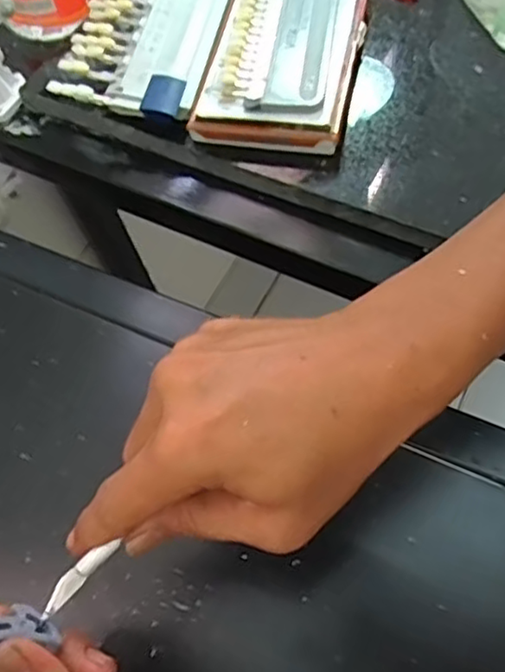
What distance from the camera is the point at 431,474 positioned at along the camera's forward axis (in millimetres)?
380

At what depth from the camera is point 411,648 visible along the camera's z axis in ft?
1.12

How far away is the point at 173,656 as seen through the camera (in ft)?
1.16

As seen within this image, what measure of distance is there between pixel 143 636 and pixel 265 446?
0.18 metres

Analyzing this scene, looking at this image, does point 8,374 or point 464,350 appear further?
point 8,374

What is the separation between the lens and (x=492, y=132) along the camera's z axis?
0.40 meters

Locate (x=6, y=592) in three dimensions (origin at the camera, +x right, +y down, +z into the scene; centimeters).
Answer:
(-13.7, 14.3, 37.5)

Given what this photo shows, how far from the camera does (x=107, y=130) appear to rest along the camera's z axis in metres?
0.45

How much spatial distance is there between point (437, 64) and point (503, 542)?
0.30m

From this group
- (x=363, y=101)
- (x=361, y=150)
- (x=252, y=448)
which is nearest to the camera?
(x=252, y=448)

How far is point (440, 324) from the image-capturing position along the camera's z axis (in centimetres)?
25.9

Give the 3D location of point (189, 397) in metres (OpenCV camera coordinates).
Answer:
(-0.023, 0.023, 0.243)

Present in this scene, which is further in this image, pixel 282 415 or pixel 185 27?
pixel 185 27

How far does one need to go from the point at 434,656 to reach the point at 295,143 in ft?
0.98

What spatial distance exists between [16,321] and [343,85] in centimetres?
27.3

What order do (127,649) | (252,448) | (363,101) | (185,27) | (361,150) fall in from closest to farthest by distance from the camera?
1. (252,448)
2. (127,649)
3. (361,150)
4. (185,27)
5. (363,101)

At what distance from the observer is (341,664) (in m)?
0.34

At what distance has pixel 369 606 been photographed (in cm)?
35.2

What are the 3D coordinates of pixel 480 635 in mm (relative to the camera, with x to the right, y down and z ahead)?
(118, 155, 339)

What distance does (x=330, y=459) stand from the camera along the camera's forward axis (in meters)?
0.25

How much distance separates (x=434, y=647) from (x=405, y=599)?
0.085 feet

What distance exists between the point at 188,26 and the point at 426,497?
353 mm

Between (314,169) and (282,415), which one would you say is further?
(314,169)
